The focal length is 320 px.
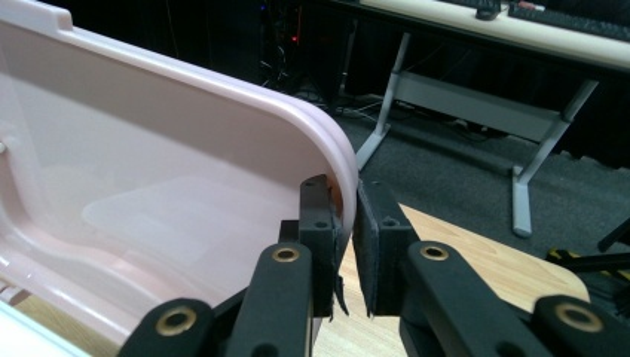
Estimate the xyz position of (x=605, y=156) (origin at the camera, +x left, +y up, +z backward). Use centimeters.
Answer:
(-169.4, 12.4, -186.7)

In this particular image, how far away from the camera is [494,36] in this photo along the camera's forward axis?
87.1cm

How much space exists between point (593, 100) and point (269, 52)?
1740 mm

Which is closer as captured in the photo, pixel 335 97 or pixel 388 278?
pixel 388 278

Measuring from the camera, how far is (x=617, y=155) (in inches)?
72.52

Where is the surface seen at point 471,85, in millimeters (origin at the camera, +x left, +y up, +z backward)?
(-778, 458, -1591)

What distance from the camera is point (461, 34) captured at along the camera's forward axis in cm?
89.1

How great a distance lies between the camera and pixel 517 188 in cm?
156.3

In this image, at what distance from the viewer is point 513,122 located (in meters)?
1.517

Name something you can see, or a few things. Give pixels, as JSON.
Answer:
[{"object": "pink lid", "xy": [147, 171]}]

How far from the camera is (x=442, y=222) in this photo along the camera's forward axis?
45.8 cm

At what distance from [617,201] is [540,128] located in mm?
633

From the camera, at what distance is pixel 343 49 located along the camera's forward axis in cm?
173.4

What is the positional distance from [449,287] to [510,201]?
174.0cm

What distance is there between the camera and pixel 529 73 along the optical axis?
1.452 metres

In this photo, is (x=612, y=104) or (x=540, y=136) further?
(x=612, y=104)

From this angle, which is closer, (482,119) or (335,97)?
(482,119)

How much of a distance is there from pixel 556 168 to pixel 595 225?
0.419 metres
